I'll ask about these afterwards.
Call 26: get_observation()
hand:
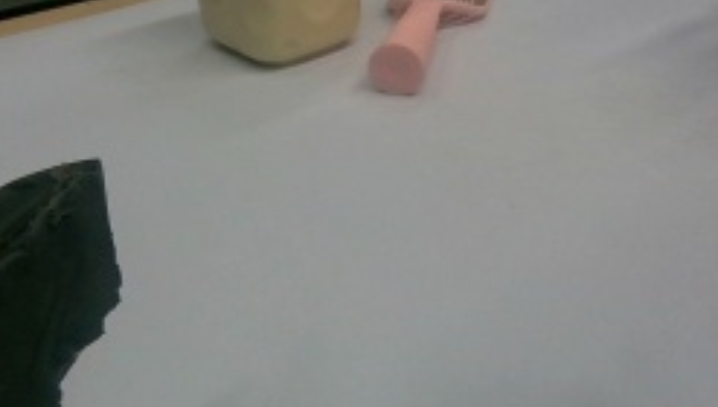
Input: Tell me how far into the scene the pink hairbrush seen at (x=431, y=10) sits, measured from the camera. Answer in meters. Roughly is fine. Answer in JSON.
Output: {"answer_m": 0.38}
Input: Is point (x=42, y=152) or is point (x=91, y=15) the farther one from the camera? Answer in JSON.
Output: {"answer": "point (x=91, y=15)"}
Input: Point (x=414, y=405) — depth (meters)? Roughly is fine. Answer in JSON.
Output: {"answer_m": 0.18}
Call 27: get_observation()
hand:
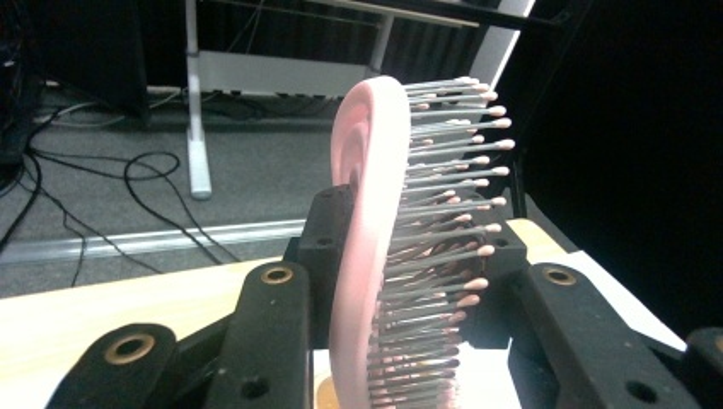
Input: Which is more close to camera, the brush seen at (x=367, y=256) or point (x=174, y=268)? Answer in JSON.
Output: {"answer": "brush seen at (x=367, y=256)"}
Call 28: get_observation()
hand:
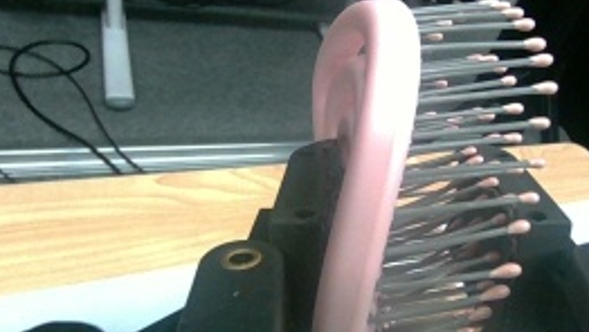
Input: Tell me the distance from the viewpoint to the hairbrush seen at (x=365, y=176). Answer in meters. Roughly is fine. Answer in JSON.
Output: {"answer_m": 0.07}
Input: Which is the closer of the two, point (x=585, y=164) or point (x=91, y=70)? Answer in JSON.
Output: {"answer": "point (x=585, y=164)"}
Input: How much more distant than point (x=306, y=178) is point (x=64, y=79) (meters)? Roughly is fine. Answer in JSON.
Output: {"answer_m": 1.26}
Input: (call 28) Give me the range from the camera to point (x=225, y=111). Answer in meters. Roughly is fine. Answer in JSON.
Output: {"answer_m": 1.40}
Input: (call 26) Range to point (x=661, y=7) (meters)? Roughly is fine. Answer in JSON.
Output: {"answer_m": 0.45}
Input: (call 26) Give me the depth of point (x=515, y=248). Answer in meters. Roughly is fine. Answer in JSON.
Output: {"answer_m": 0.24}
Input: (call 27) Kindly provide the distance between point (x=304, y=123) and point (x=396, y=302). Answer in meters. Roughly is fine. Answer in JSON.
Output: {"answer_m": 1.89}
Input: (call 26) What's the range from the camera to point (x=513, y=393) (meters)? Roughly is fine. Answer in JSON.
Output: {"answer_m": 0.19}
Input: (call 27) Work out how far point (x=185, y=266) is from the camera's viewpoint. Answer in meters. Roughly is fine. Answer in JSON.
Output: {"answer_m": 1.09}
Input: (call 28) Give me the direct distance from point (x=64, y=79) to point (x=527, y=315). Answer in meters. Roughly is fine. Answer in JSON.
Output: {"answer_m": 1.45}
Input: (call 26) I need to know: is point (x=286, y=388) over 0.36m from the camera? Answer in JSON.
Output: {"answer": false}
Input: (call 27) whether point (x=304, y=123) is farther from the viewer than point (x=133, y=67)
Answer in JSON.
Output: {"answer": true}
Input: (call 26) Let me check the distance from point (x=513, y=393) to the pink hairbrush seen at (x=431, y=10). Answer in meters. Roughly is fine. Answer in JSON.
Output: {"answer_m": 0.26}
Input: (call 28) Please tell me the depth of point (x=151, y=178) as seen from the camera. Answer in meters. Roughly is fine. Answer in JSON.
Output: {"answer_m": 0.37}
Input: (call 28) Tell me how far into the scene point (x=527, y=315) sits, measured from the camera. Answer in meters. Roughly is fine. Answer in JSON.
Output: {"answer_m": 0.08}
